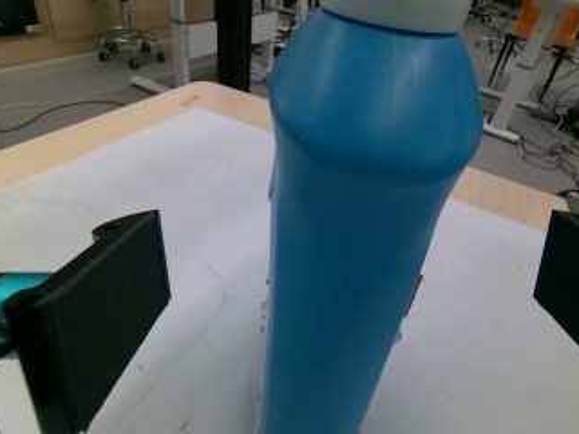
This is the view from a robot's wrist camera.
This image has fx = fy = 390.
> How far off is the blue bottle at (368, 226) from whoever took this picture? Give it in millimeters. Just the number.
81
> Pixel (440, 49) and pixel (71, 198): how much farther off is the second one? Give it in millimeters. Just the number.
229
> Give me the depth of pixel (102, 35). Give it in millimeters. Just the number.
2469
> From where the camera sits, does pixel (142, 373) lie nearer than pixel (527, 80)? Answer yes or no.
Yes
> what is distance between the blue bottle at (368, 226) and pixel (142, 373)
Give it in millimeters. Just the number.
167
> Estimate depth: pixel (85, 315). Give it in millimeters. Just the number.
64
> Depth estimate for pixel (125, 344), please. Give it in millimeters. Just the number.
76
